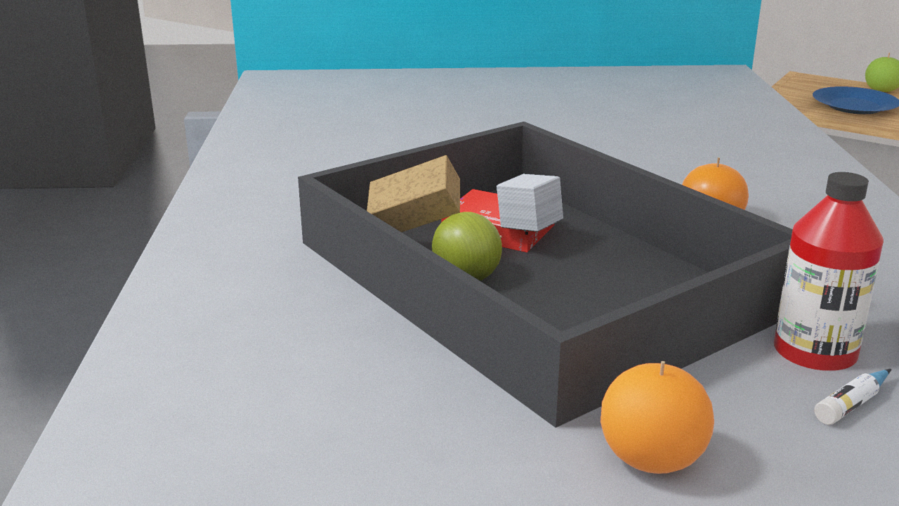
the marker seen at (850, 397) z-depth	74 centimetres.
camera range to the box seen at (416, 195)	92 centimetres.
the bottle seen at (829, 278) camera range	77 centimetres.
the block seen at (529, 202) depth value	95 centimetres.
the surface at (803, 268) distance to camera	78 centimetres.
the surface at (683, 260) z-depth	98 centimetres.
the surface at (180, 194) depth (from camera)	115 centimetres.
